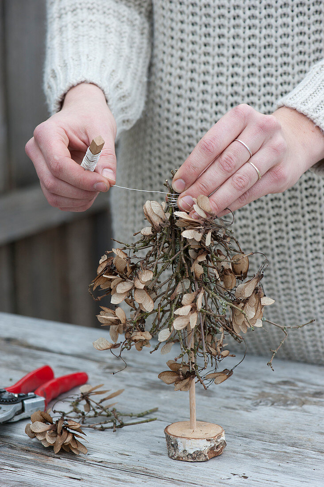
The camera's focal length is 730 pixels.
How far is the wooden dowel stick at column 192, row 384 from me, looking through this camera?
a) 0.419 meters
b) 0.589 meters
Answer: b
